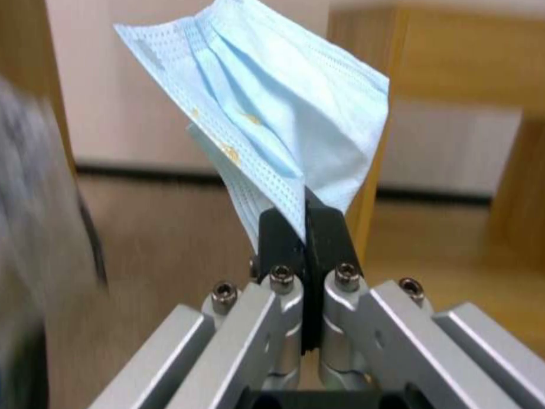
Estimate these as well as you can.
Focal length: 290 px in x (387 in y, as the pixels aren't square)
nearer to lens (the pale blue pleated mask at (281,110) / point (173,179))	The pale blue pleated mask at (281,110)
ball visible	No
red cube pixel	Red cube not found
